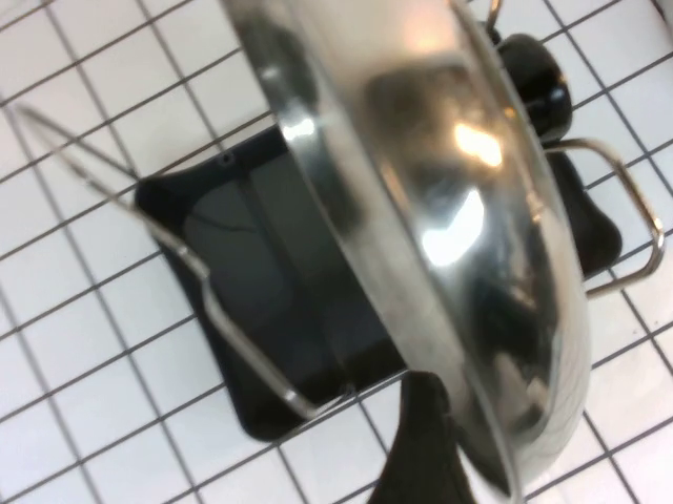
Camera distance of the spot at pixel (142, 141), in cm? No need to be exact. 36 centimetres.
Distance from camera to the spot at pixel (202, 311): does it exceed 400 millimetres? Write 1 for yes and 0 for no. 0
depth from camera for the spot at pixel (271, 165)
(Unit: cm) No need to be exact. 35 centimetres.
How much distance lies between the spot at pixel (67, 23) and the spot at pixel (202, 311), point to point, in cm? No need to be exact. 19 centimetres.
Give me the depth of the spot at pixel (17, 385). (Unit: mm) 347 millimetres.
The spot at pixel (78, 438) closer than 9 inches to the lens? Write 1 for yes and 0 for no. 0
